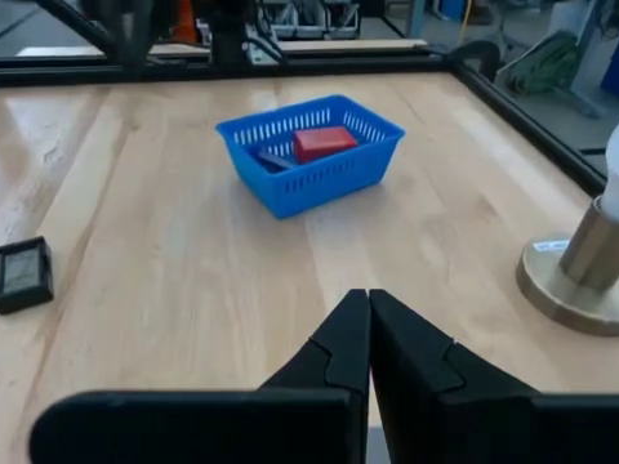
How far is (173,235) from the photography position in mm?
368

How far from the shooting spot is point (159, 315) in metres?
0.302

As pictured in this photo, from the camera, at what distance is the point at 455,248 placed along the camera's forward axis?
1.174 feet

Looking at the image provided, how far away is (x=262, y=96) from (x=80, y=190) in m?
0.286

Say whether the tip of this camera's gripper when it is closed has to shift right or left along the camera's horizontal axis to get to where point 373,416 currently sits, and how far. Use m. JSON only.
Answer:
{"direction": "right", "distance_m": 0.023}

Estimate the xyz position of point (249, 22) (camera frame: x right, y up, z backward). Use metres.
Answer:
(-0.086, 0.304, -0.612)

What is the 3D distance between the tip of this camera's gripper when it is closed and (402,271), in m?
0.237

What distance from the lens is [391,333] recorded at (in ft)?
0.254

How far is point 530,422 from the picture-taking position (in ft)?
0.112

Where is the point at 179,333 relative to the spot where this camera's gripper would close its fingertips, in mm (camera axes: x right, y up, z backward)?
(-103, -50, -182)

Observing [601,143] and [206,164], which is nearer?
[206,164]

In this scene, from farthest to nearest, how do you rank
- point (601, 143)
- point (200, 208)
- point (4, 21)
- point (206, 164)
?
1. point (4, 21)
2. point (601, 143)
3. point (206, 164)
4. point (200, 208)

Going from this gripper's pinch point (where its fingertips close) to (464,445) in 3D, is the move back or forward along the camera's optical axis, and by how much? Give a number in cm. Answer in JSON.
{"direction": "back", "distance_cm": 6.1}

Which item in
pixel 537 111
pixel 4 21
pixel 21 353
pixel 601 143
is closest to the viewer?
pixel 21 353

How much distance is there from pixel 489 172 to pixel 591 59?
9.083 feet

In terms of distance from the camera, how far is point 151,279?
1.080 ft

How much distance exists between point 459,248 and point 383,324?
29.9 cm

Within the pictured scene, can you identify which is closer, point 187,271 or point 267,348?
point 267,348

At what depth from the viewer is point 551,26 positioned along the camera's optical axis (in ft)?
8.630

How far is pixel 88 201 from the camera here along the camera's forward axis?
15.94 inches

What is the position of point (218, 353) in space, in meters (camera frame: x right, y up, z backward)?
(-0.059, -0.080, -0.277)

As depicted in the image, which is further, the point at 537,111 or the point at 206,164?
the point at 537,111

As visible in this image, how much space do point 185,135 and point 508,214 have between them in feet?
1.217

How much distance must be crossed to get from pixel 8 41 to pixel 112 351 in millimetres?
3495

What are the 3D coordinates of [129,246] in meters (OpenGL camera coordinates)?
(-0.150, -0.012, -0.356)

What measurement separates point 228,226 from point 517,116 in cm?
40.1

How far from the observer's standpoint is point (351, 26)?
2056 mm
